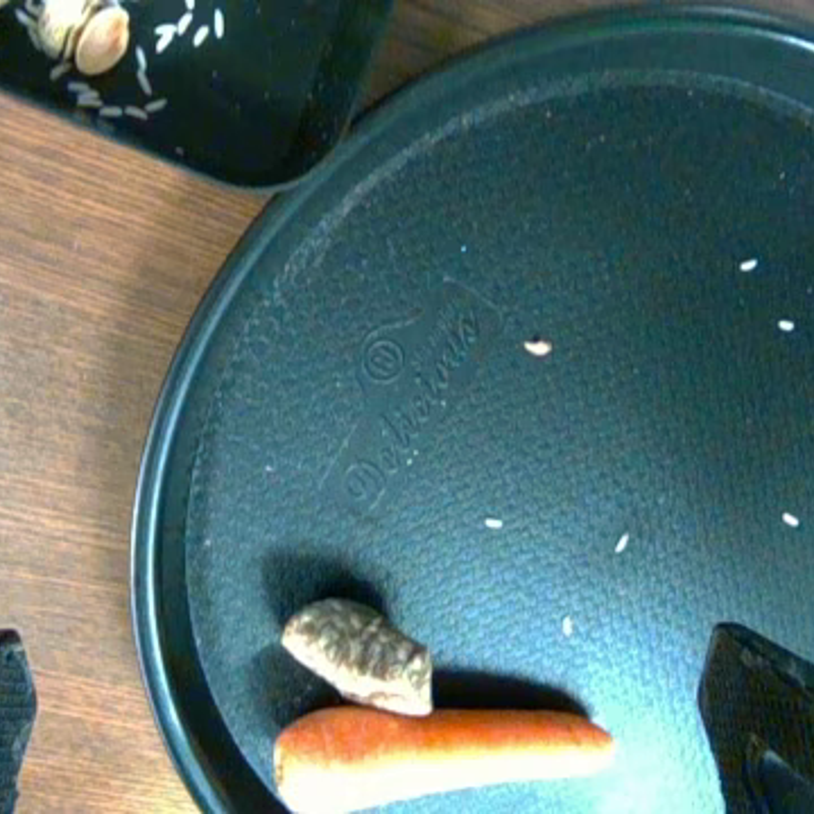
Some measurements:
The side offset from the fingertips to the carrot seen at 439,742 works out to 2.4cm to the right.
Aligning the claw with the shallow black tray seen at 258,114 in the gripper's frame takes 3.4cm to the left and 5.5cm up.
The approach depth from the fingertips to the carrot seen at 439,742 is about 11.1cm.
Relative to where the jaws point in the wrist view, the carrot seen at 439,742 is 14.8cm down.
The approach-axis offset between the TCP and the round black tray seen at 620,453 is 16.7cm.
In the left-right direction, the round black tray seen at 620,453 is displaced from the claw by 9.2cm to the right.
The forward offset of the shallow black tray seen at 258,114 from the gripper's fingertips along the tool axis is 16.7cm.
